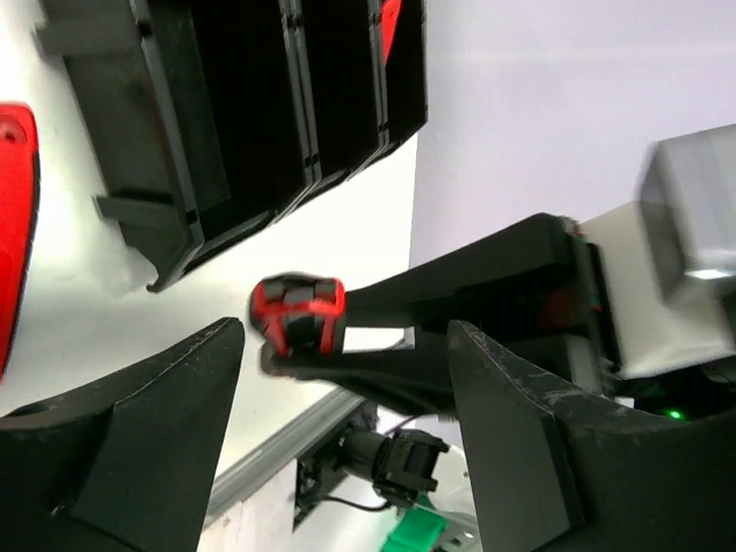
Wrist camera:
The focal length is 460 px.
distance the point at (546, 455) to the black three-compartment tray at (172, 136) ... 8.6 inches
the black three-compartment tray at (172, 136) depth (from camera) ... 8.7 inches
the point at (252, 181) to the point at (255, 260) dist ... 3.3 inches
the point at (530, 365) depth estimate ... 4.0 inches
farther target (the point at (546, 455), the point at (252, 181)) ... The point at (252, 181)
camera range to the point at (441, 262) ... 7.3 inches
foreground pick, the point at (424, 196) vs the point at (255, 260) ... The point at (255, 260)
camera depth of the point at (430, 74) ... 29.5 inches
